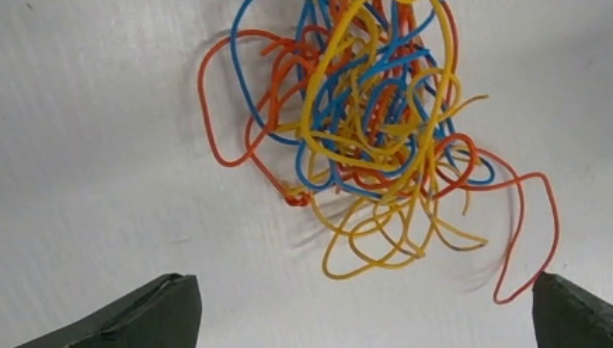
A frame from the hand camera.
Using depth, how far is the spot at 376,242 from the spot at 246,209? Answer: 0.060 m
Using depth, how far is the spot at 556,264 from the spot at 288,162? Answer: 0.160 m
Using depth, how far is the spot at 345,107 from the spot at 543,111? Answer: 0.123 m
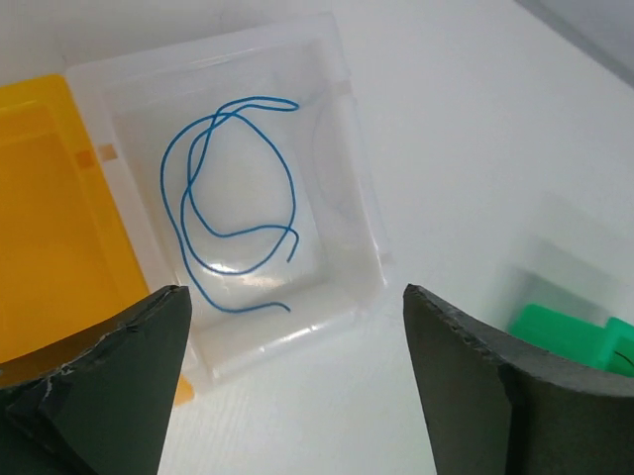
Using depth, how far is the spot at 568,312 from the spot at 56,220? Answer: 0.410 m
Using depth, how far is the spot at 260,265 from the spot at 117,242? Answer: 0.089 m
Using depth, how far is the spot at 358,349 from the spot at 570,284? Answer: 0.209 m
